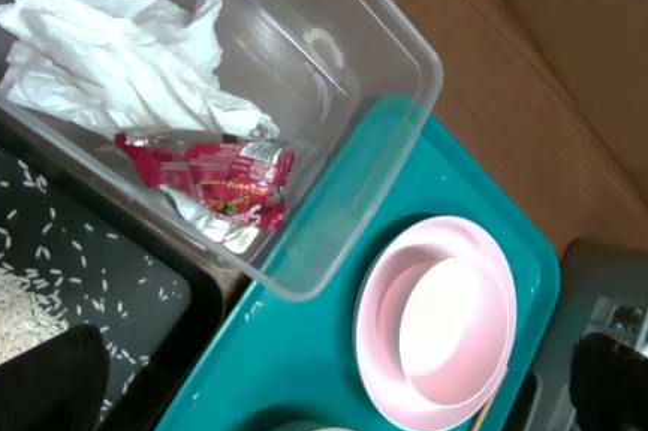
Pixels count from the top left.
The distance from the fingertips to the round pink plate at pixel <440, 238> is 35.2 centimeters.
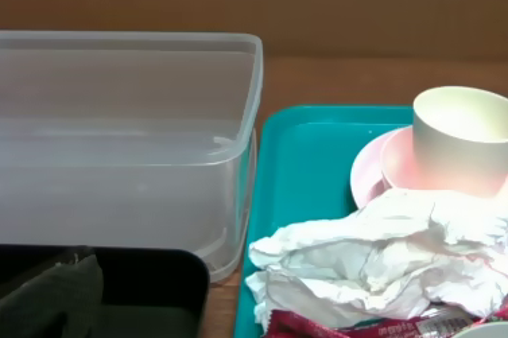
The distance from the fingertips to the teal plastic serving tray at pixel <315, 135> is 34.3 centimeters.
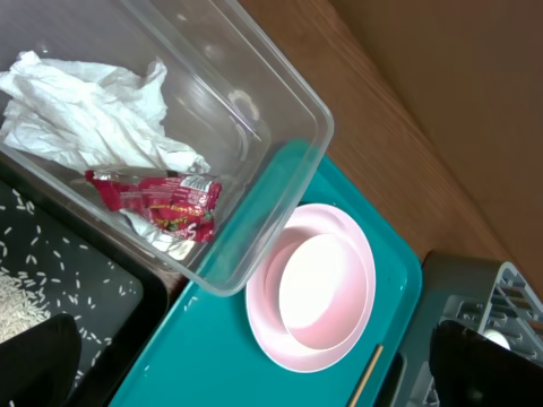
The distance from the fingertips to the round pink plate at pixel <317, 219> is 33.7 centimeters.
